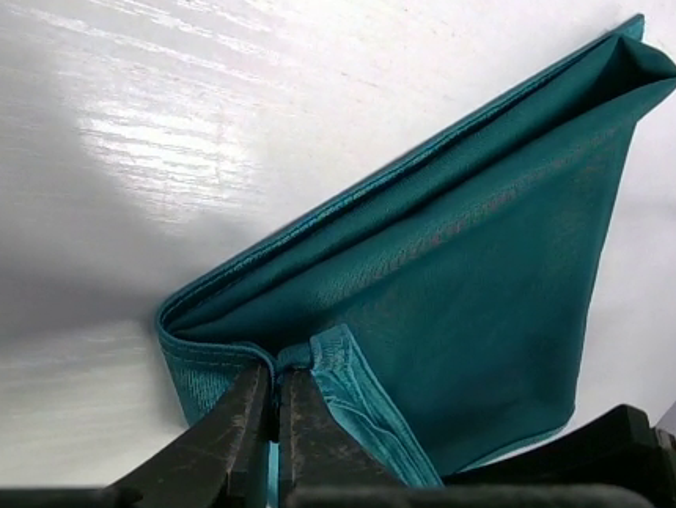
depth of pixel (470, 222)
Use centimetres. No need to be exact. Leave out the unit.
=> 20
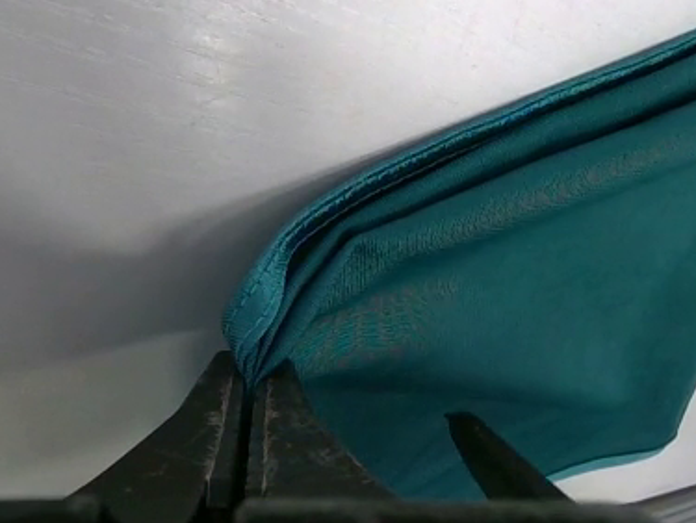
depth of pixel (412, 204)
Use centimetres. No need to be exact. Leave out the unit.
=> 16
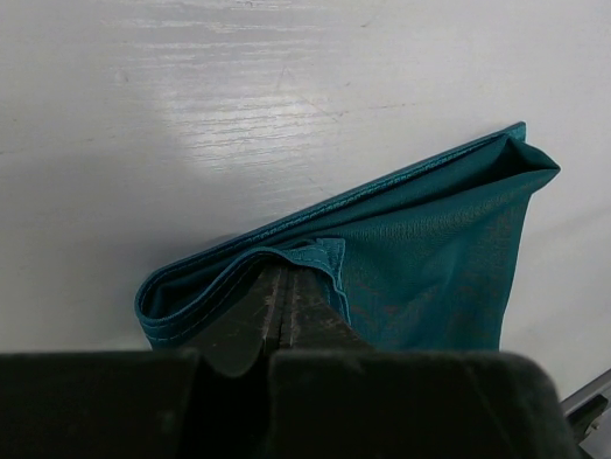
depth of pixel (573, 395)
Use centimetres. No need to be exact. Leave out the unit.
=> 46
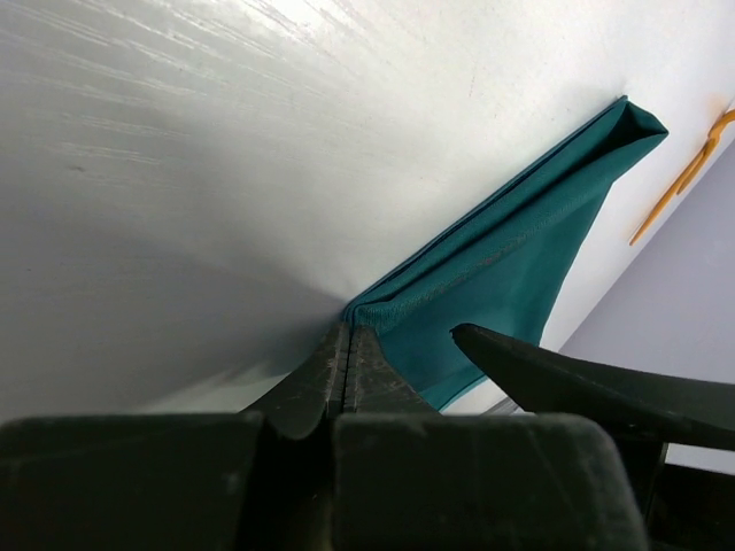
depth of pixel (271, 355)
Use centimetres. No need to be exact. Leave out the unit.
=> 14
